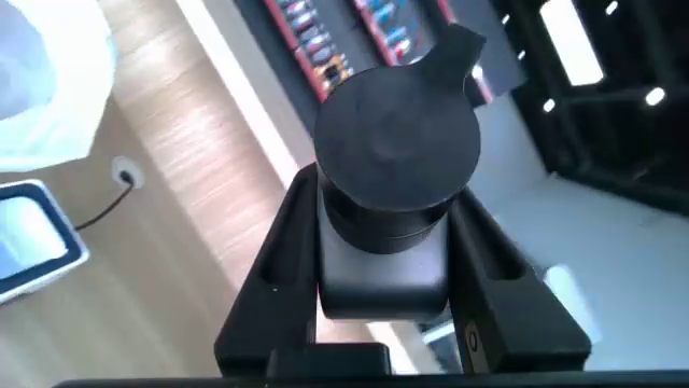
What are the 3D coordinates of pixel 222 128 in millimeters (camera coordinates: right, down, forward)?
(-208, -110, 605)

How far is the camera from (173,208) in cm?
64.6

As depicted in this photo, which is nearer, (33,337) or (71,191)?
(33,337)

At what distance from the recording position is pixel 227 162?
61.7 centimetres

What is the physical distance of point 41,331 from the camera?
36.4cm

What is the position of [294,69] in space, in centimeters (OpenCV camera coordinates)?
(-30.9, -78.1, 222.9)

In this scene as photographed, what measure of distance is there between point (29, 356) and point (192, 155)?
0.360 metres

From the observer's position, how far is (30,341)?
351 mm

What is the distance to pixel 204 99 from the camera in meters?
0.597

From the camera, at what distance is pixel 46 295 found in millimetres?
385

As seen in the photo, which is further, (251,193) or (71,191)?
(251,193)

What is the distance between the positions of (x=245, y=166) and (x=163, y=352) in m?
0.312

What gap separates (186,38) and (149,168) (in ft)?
0.782

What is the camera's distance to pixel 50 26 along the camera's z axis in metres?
0.384

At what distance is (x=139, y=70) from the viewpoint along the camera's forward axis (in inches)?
23.51

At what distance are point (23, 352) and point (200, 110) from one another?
40.2 cm
